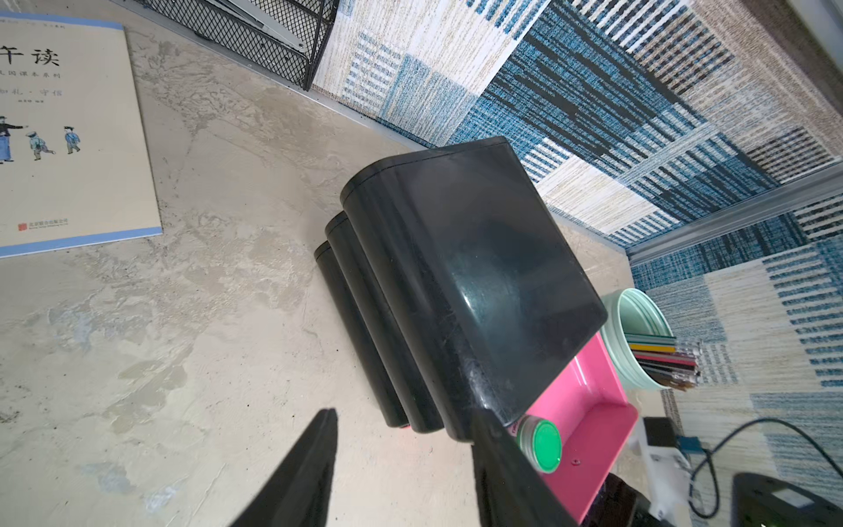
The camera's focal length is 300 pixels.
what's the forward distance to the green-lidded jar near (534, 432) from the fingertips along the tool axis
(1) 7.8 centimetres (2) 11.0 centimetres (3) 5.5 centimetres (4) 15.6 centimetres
(1) 7.8 centimetres
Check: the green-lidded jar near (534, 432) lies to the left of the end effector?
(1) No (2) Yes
(1) No
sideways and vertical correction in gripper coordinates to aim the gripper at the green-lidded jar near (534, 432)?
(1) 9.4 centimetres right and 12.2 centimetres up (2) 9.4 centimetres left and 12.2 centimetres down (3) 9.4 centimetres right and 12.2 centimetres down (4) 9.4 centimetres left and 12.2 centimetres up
(3) 9.4 centimetres right and 12.2 centimetres down
